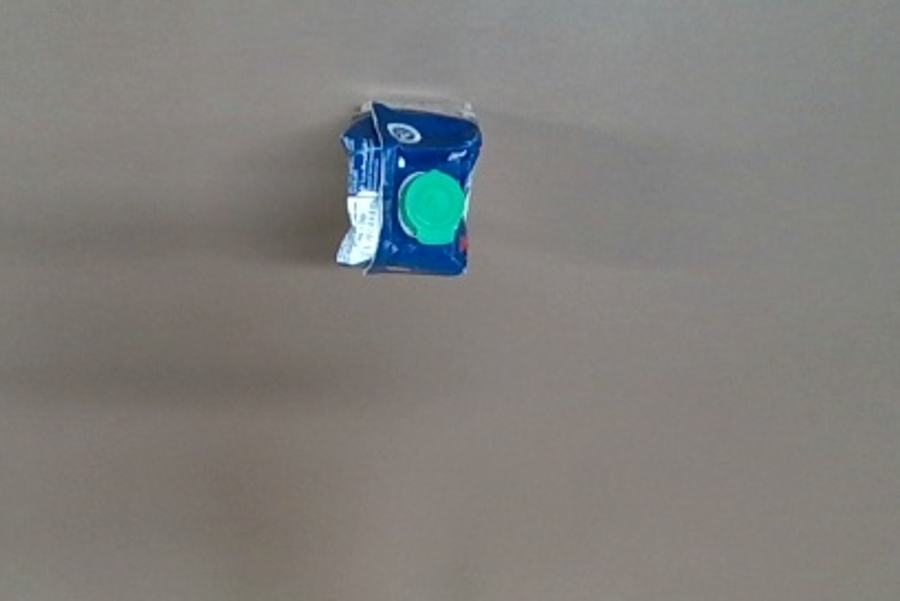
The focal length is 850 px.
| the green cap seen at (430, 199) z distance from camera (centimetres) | 40.7 |
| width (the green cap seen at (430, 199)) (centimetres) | 3.2 |
